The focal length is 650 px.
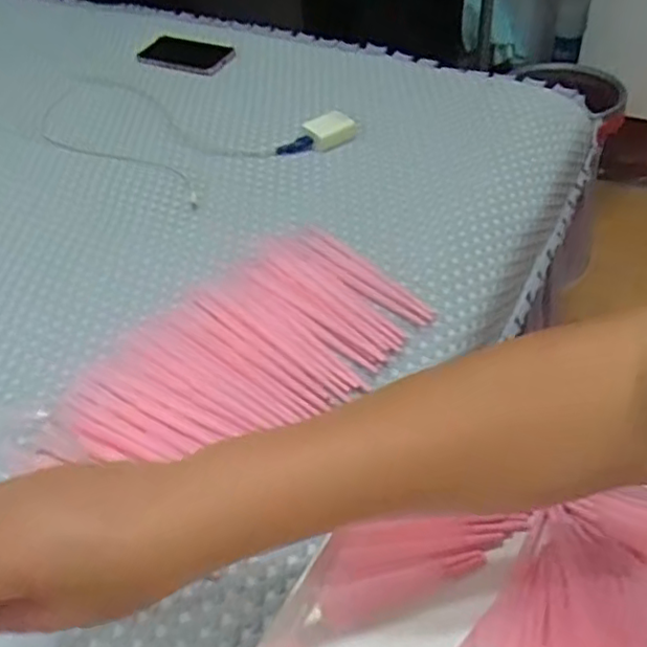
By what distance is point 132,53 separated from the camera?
1.062m

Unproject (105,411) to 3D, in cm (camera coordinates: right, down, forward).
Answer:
(-17.2, 7.0, 51.6)

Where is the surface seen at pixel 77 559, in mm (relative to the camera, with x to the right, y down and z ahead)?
(-104, 100, 276)

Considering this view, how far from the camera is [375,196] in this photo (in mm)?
746

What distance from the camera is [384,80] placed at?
96.1 centimetres

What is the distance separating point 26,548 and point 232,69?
0.868 meters

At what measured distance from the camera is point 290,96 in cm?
90.5

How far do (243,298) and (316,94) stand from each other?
16.55 inches

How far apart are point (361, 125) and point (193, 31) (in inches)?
17.12

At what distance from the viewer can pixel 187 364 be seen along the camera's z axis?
0.554 meters

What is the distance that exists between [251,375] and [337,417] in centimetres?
25.1

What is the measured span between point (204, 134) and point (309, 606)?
25.20 inches

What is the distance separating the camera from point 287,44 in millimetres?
1037

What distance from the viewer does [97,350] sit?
1.965 feet

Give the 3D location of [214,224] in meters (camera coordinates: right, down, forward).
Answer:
(-0.122, -0.110, 0.727)

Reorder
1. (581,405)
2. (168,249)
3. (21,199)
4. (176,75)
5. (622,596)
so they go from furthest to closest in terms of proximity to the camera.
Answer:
(176,75) > (21,199) > (168,249) > (622,596) > (581,405)

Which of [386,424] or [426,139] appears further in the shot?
[426,139]

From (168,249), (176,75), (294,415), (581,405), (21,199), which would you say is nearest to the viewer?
(581,405)

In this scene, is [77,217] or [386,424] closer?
[386,424]

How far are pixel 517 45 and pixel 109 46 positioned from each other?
37.05 inches

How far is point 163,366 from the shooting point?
0.550 m

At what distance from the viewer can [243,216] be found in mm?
740
